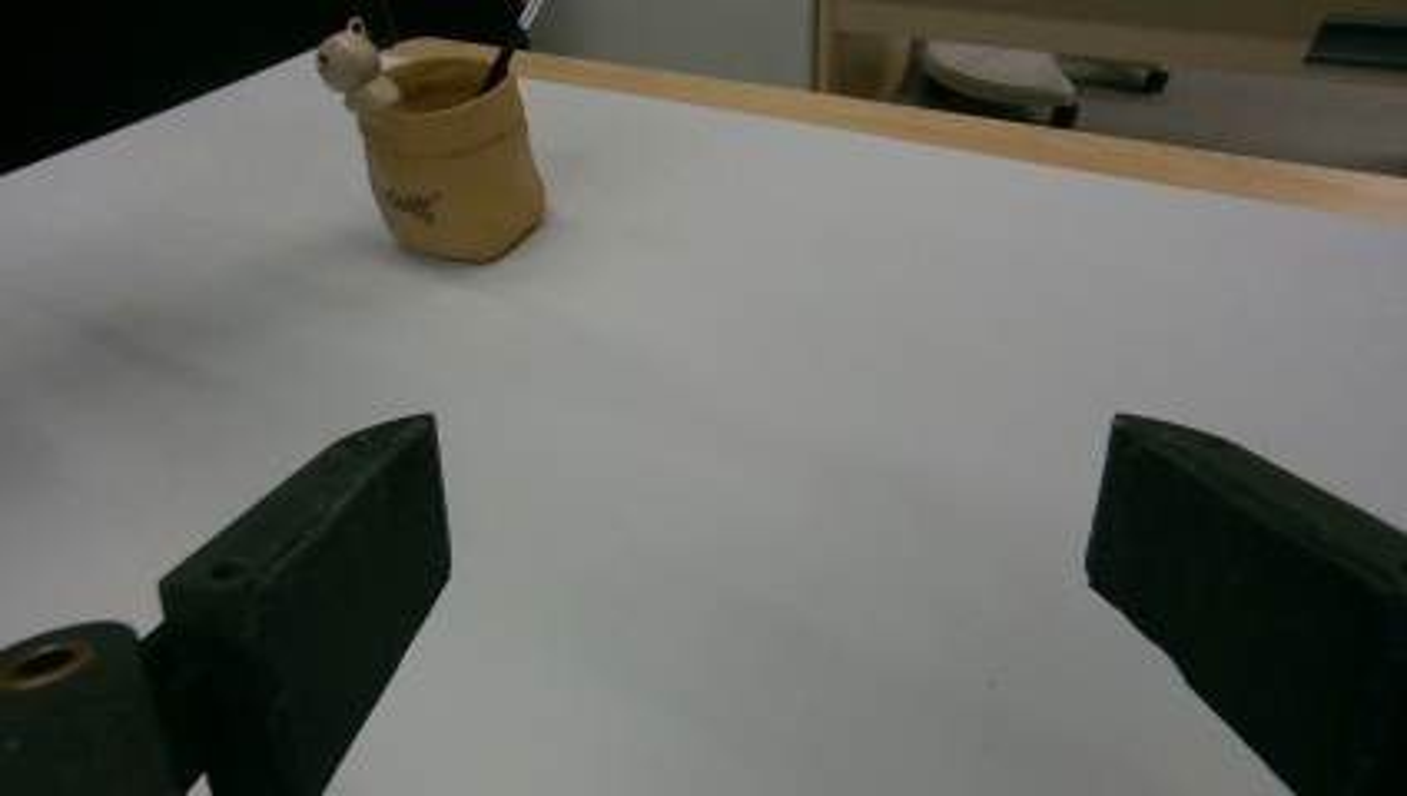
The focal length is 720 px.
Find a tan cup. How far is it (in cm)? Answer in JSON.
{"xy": [456, 184], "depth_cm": 33.0}
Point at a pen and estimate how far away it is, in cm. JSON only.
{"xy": [496, 74], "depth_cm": 33.7}
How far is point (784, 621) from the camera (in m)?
0.209
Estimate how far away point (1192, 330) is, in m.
0.287
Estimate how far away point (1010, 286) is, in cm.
31.6
